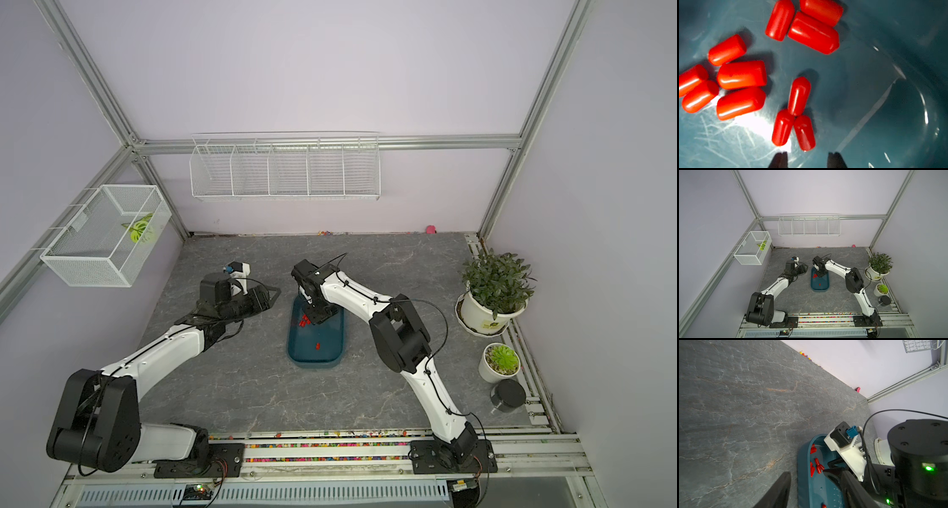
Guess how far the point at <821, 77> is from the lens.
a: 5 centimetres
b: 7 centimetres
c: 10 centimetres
c: 10 centimetres

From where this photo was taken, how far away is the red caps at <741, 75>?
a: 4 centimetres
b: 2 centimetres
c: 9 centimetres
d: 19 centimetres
c: 9 centimetres

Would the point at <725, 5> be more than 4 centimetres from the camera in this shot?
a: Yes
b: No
a: Yes

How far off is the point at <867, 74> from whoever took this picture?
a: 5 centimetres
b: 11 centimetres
b: 11 centimetres

